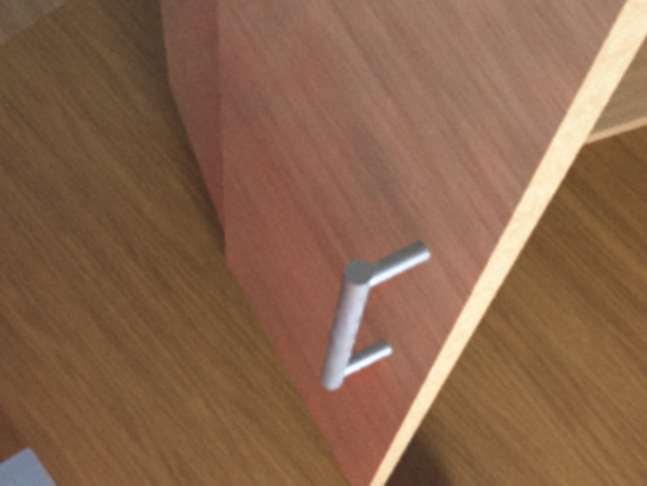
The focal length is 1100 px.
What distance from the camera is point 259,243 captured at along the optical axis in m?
0.702

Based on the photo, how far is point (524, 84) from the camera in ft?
1.014

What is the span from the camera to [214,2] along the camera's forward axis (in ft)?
1.959

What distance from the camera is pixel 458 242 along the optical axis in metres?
0.399
